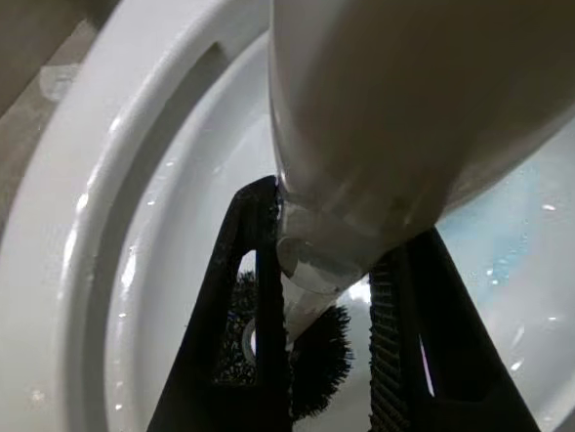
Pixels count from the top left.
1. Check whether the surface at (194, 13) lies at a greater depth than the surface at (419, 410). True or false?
true
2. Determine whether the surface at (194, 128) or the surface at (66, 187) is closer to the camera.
the surface at (66, 187)
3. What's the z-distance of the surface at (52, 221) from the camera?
325 mm
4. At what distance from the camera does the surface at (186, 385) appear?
81 mm
